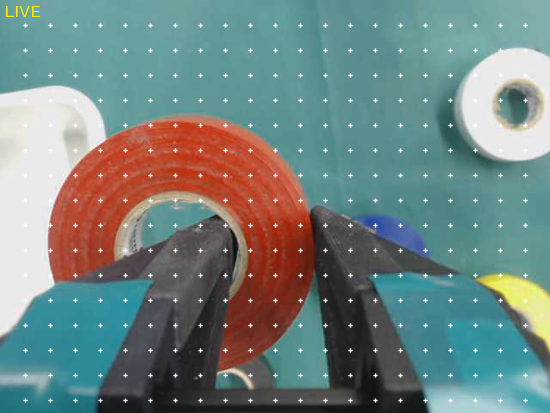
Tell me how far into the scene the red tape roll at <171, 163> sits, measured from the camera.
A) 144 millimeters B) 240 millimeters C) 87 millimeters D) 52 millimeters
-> A) 144 millimeters
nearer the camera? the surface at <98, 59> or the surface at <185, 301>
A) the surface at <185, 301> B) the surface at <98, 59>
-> A) the surface at <185, 301>
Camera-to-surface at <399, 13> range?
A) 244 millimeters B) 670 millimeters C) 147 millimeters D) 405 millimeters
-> D) 405 millimeters
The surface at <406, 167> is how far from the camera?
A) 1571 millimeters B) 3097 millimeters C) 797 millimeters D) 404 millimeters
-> D) 404 millimeters
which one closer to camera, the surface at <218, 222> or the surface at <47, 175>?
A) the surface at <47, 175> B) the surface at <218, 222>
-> B) the surface at <218, 222>
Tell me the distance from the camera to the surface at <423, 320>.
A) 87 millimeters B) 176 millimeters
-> A) 87 millimeters
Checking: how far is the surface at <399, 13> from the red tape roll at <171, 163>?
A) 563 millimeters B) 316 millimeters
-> B) 316 millimeters
